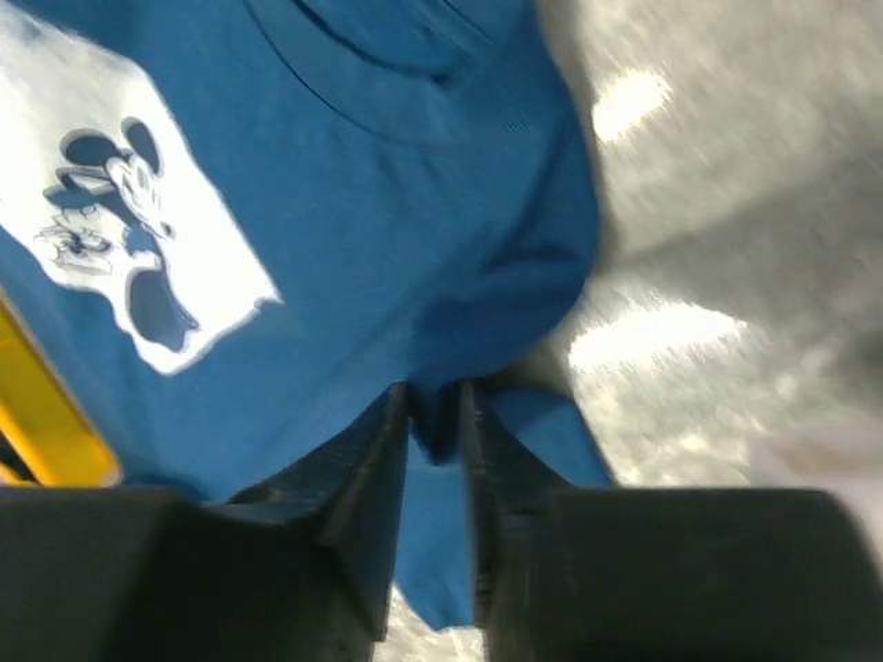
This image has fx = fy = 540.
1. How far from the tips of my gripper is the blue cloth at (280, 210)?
From the end effector fingertips to the blue cloth at (280, 210) it is 13 centimetres.
